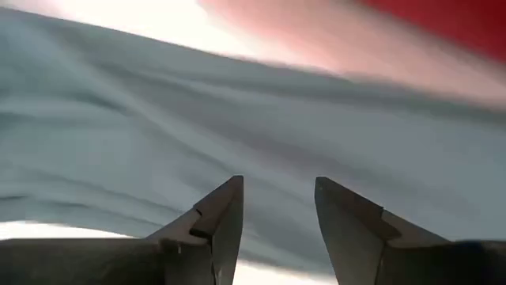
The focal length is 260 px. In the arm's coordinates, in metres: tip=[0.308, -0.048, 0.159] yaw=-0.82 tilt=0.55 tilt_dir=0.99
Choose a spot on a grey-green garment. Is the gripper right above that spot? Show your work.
Grey-green garment: pixel (141, 117)
Going straight down, the gripper lands at: (286, 188)
Offset right in the picture ≈ -0.173 m
Offset up in the picture ≈ 0.082 m
Picture right, in the arm's axes = (cos(yaw), sin(yaw)) = (cos(-0.82), sin(-0.82)) = (0.682, -0.731)
Picture up, in the arm's axes = (-sin(yaw), cos(yaw)) = (0.731, 0.682)
Move = offset right × picture right + offset up × picture up = -0.173 × (0.682, -0.731) + 0.082 × (0.731, 0.682) = (-0.058, 0.182) m
Target = tip + move = (0.308, -0.048) + (-0.058, 0.182) = (0.250, 0.134) m
Length of the move = √((-0.058)² + 0.182²) = 0.191 m
Lined up (within 0.02 m)? 0.191 ≥ 0.02, so no
